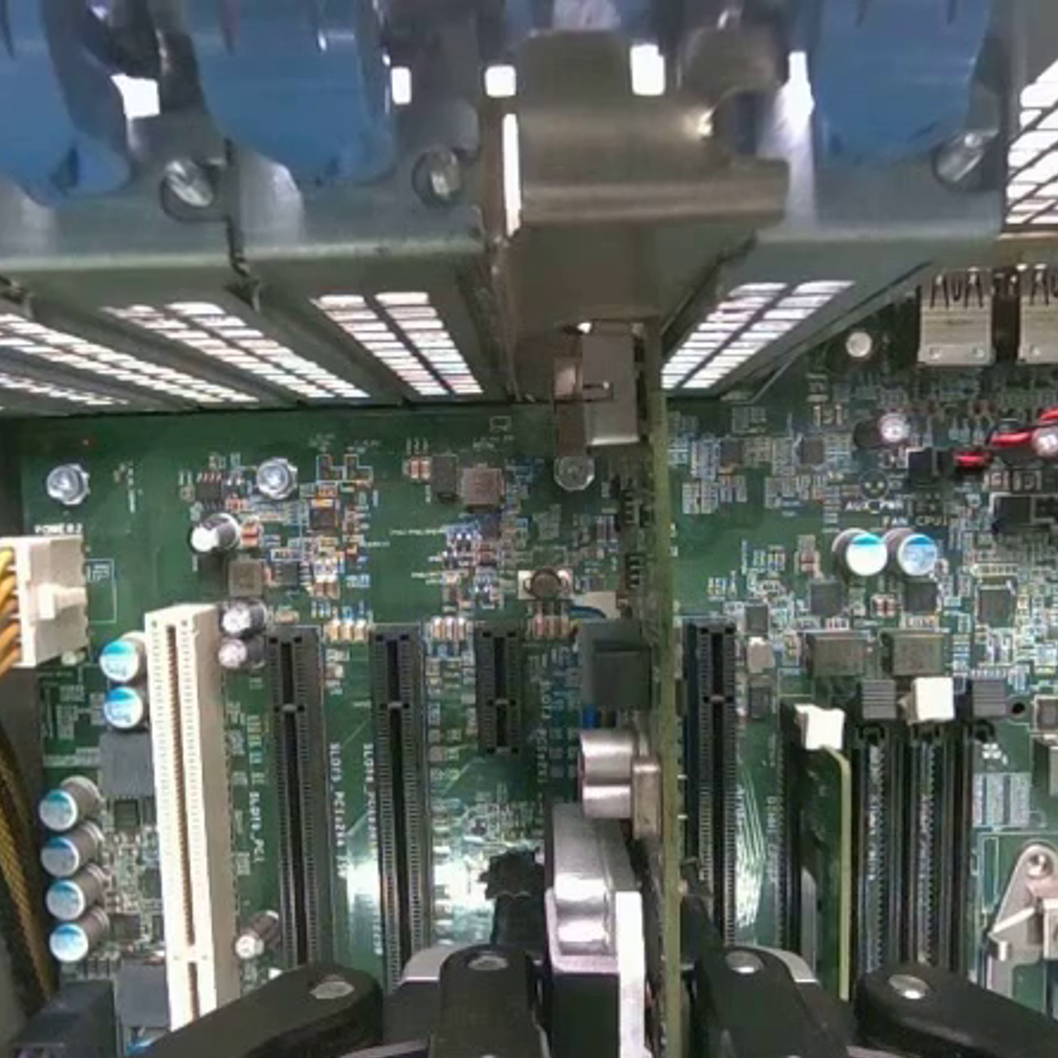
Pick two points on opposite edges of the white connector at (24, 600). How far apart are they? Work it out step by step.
Real size ≈ 2.3 cm
Edges: (19, 538), (31, 666)
Apparent size = √((31 − 19)² + (666 − 538)²) = 129 px
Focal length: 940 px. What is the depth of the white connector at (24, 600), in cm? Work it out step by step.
Distance from the camera = focal length × real size ÷ apparent size = 940 × 2.3 ÷ 129 = 16.8 cm
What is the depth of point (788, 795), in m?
0.186
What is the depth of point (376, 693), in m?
0.186
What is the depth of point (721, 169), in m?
0.072
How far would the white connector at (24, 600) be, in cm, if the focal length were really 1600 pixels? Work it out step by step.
Distance from the camera = focal length × real size ÷ apparent size = 1600 × 2.3 ÷ 129 = 28.5 cm
